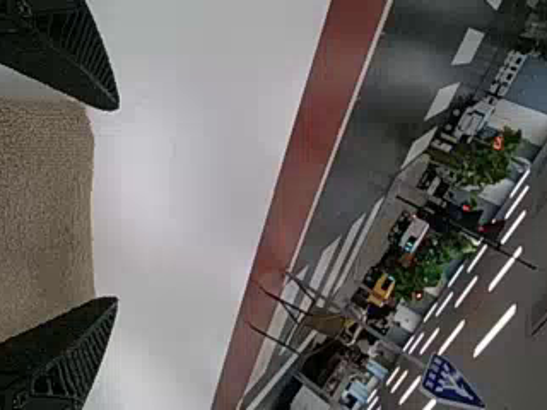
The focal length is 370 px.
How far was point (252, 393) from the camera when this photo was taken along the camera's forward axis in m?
5.295

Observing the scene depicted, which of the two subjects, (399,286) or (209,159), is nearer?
(209,159)

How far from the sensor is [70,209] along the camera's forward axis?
26.4 cm

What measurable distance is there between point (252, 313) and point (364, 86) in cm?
234.3

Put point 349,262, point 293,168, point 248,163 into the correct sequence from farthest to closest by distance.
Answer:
point 349,262
point 293,168
point 248,163

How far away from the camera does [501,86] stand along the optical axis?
11.061 metres

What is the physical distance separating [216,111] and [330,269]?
5.318m

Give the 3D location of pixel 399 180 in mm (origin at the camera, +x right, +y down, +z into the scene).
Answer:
(2172, -431, 6458)

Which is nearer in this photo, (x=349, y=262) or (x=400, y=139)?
(x=400, y=139)

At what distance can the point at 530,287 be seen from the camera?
18.882 feet

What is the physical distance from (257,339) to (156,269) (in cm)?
406.3

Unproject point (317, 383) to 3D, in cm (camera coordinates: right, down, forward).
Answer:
(99.2, 409.4, 848.3)

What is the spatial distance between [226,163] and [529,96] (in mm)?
13223

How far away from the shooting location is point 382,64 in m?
3.254

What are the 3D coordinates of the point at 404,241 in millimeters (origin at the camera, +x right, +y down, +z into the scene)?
(2992, 843, 8552)

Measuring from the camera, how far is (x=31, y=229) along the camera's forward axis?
246mm

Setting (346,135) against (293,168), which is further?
(346,135)

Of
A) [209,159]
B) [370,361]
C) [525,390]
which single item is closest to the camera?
[209,159]

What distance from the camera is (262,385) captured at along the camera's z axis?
18.424 ft

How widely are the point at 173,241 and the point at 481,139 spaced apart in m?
10.105

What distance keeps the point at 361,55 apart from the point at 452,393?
2748 millimetres

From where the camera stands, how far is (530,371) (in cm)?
427.4

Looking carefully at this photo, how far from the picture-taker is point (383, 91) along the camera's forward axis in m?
3.641
